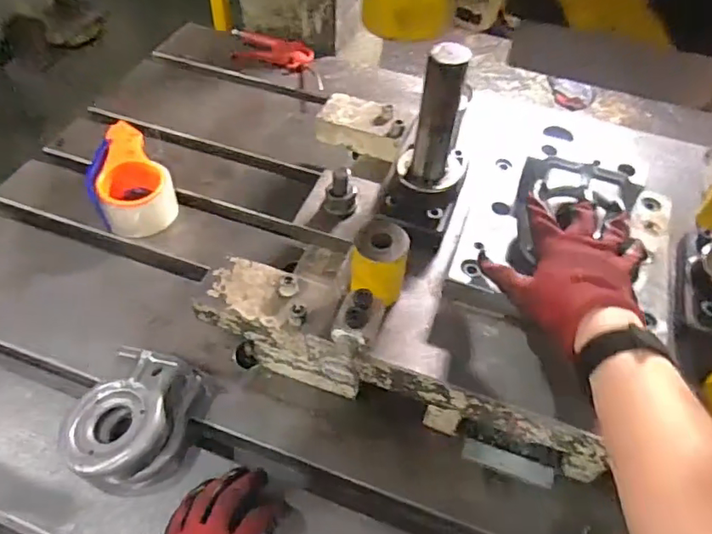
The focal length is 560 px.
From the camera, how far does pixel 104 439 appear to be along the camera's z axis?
52.3cm

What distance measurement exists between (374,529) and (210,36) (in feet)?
2.974

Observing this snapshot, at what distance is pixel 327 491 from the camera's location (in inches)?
21.53

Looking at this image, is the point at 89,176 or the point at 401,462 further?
the point at 89,176

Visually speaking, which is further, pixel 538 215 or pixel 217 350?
pixel 217 350

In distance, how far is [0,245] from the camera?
67.9cm

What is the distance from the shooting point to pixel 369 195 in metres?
0.664

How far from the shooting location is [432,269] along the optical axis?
1.865ft

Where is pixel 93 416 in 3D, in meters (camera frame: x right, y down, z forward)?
(-0.250, 0.142, 0.530)

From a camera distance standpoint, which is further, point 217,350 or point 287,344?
point 217,350

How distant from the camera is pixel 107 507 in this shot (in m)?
0.500

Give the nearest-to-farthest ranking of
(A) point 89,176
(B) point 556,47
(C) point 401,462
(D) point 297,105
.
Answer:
(B) point 556,47, (C) point 401,462, (A) point 89,176, (D) point 297,105

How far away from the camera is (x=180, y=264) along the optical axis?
0.694 m

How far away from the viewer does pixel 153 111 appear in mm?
874

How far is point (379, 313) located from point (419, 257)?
9.6cm

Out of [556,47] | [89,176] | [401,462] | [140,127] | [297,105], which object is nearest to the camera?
[556,47]

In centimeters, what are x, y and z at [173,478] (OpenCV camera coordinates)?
(-17.0, 19.7, 51.9)

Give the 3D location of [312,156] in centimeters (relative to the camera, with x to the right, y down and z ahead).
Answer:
(-6.3, -16.0, 80.2)

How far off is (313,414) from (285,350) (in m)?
0.079

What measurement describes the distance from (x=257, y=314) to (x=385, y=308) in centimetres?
12.5

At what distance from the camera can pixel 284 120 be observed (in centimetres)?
87.0

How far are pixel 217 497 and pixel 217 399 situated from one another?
0.411 feet

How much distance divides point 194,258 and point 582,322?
18.22 inches
